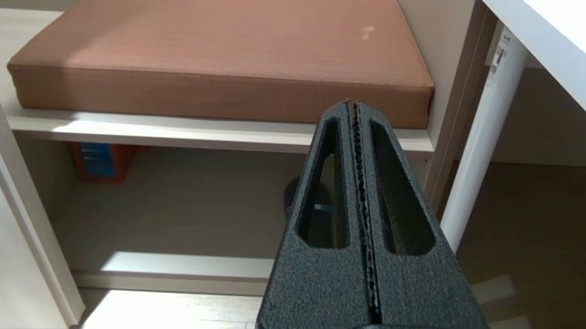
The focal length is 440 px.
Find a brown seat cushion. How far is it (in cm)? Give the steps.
Pixel: (178, 48)
Edges: (30, 40), (422, 61)
Apparent size = sqrt((422 - 30)^2 + (61 - 40)^2) = 393 px
Actual size ≈ 67.3 cm
Distance from the camera = focal length * actual size / apparent size = 440 * 67.3 / 393 = 75.3 cm
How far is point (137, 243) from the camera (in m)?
0.973
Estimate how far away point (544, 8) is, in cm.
39.9
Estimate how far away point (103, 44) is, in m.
0.743
